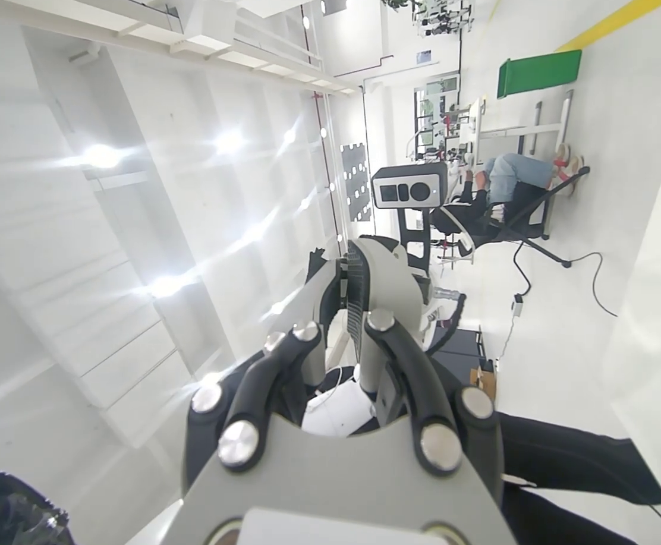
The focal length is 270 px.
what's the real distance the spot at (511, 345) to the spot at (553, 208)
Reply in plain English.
From the spot at (511, 345) to the spot at (553, 208) it is 1.91 meters.

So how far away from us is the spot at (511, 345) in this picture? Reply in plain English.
The distance from the camera to the spot at (511, 345) is 3.28 meters.

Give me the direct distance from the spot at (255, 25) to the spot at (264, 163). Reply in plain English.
The spot at (255, 25) and the spot at (264, 163) are 2.72 meters apart.

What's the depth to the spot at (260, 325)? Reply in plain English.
From the viewpoint of this photo, the spot at (260, 325) is 6.36 meters away.

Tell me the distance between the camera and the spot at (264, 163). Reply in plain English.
The range from the camera to the spot at (264, 163) is 6.26 meters.

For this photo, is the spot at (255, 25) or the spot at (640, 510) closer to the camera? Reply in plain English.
Of the spot at (255, 25) and the spot at (640, 510), nearest the camera position is the spot at (640, 510).

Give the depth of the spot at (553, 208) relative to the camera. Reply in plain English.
Along the camera's viewing axis, the spot at (553, 208) is 2.10 meters out.

